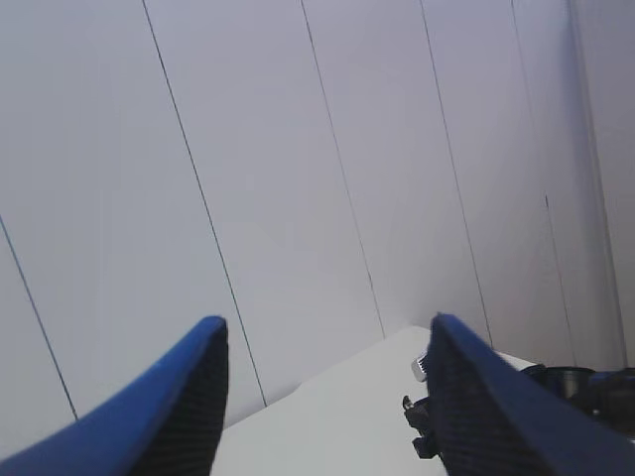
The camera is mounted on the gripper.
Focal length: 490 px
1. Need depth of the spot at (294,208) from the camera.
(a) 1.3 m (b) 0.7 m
a
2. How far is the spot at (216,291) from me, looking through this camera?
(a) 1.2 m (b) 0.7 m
a
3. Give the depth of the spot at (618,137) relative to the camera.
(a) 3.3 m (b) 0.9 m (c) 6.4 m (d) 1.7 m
d
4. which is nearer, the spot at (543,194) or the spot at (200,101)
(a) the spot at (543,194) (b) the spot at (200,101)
b
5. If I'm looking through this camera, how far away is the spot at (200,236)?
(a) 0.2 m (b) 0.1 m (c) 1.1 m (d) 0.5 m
c
